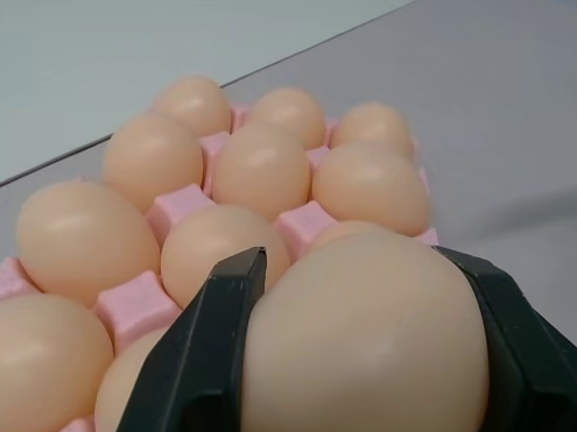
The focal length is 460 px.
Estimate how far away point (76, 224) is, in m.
0.134
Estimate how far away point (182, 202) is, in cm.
16.1
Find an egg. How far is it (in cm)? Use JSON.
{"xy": [85, 240], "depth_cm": 13.3}
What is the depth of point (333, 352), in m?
0.063
